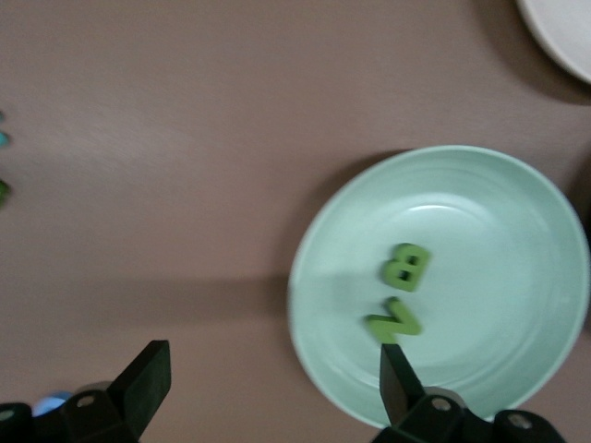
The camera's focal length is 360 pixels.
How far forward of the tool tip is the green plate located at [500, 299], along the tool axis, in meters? Looks like 0.091m.
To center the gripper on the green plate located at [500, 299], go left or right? I'm going with right.
